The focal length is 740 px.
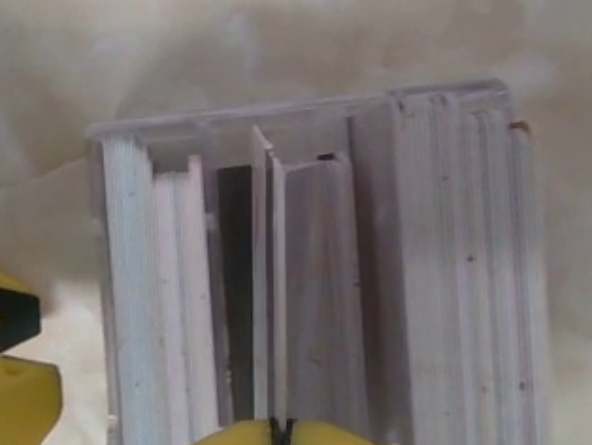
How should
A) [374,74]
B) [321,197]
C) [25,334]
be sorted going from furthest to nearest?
[25,334], [374,74], [321,197]

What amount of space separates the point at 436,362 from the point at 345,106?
0.055 meters

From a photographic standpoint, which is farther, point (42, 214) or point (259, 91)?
point (42, 214)

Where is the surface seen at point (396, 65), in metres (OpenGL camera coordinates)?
(0.028, 0.044, -0.207)

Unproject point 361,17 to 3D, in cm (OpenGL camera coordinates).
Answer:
(1.8, 5.8, -20.8)

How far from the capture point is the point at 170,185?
16.6 centimetres

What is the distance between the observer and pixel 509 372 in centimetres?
12.8

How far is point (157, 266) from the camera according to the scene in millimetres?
166

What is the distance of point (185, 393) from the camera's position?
6.61 inches

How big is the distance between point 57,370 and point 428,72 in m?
0.128

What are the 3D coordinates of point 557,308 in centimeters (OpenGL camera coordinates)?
(7.0, -2.3, -20.2)

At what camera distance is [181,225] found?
16.6cm

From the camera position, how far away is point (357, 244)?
5.90 inches

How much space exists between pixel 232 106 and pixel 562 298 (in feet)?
0.352

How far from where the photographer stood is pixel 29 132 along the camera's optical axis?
0.775 ft

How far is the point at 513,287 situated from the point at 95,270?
5.78 inches

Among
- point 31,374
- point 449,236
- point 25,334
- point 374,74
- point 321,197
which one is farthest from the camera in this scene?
point 25,334

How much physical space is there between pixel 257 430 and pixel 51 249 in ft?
0.548

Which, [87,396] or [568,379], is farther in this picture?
[87,396]

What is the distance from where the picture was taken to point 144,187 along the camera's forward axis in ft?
0.544

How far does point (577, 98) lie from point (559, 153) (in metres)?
0.015

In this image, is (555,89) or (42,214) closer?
(555,89)

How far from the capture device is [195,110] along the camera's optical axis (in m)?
0.222
